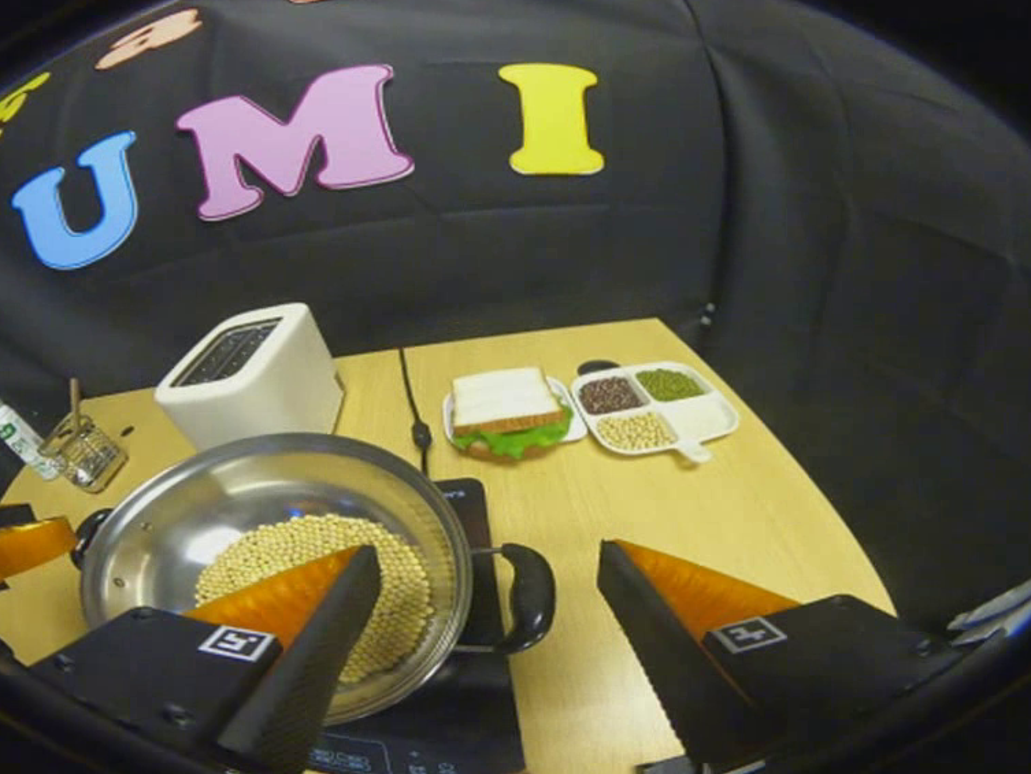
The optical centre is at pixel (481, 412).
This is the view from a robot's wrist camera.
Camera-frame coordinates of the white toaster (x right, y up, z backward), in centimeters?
-18.7, 2.6, -29.9
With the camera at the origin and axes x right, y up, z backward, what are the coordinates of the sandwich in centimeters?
2.3, -0.3, -36.7
